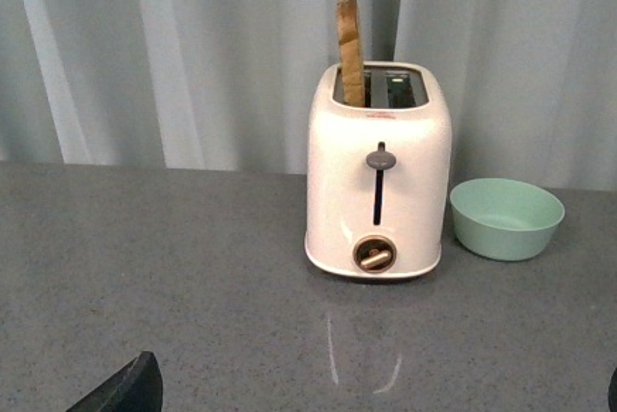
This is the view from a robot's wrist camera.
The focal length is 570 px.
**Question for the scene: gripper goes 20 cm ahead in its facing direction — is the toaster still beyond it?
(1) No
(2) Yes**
(2) Yes

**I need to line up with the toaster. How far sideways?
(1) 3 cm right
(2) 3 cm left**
(1) 3 cm right

